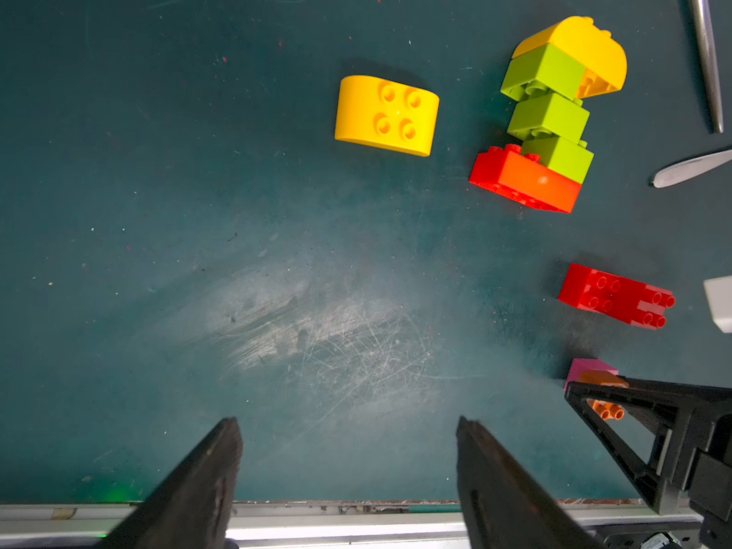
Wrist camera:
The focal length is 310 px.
what in-plane offset gets the end effector aligned with the yellow rounded brick at (388,113) in the wrist cam view
Use inches. A rough figure will do. Answer: right by 1, then up by 3
The metal fork - up or down from the gripper axis in the wrist image? Answer: up
Does the TCP fall short of the metal fork after 4.2 inches along its heading? Answer: yes
